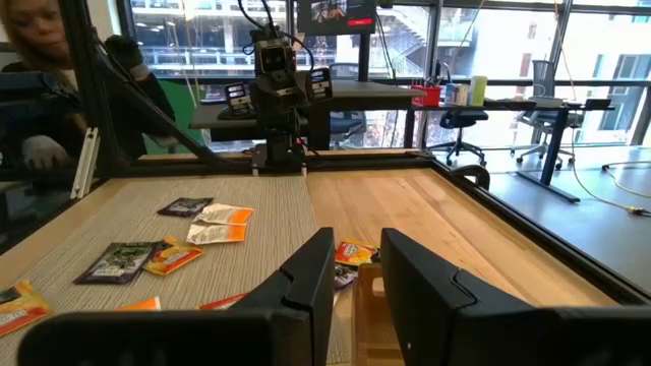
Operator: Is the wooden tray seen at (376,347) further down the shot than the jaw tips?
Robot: Yes.
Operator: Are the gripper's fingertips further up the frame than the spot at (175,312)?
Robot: Yes.
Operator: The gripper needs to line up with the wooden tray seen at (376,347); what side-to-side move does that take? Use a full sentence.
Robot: In the left-right direction, the wooden tray is displaced from the claw by 2.3 cm right.
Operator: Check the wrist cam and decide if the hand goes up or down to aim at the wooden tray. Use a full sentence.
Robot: To line up on the wooden tray, the camera view shows the gripper should go down.
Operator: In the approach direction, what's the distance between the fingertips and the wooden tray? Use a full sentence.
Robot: The approach depth from the fingertips to the wooden tray is about 9.6 cm.
